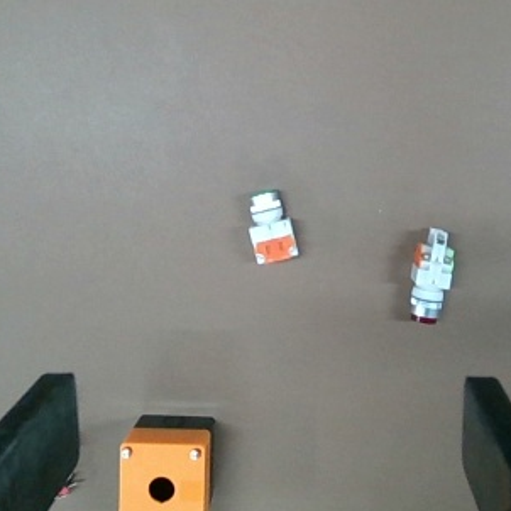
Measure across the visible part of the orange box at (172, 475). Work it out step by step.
Real size ≈ 7.5 cm
Opposite edges: (121, 474), (211, 477)
Size in pixels = √((211 − 121)² + (477 − 474)²) = 90 px
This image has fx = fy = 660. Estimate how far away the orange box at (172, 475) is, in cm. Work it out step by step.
Distance from the camera = focal length × real size / size in pixels = 660 × 7.5 / 90 = 55.0 cm
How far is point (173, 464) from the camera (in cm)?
54.7
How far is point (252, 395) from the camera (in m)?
0.61
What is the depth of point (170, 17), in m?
0.60
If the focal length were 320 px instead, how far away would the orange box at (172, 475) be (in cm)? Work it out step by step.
Distance from the camera = focal length × real size / size in pixels = 320 × 7.5 / 90 = 26.7 cm
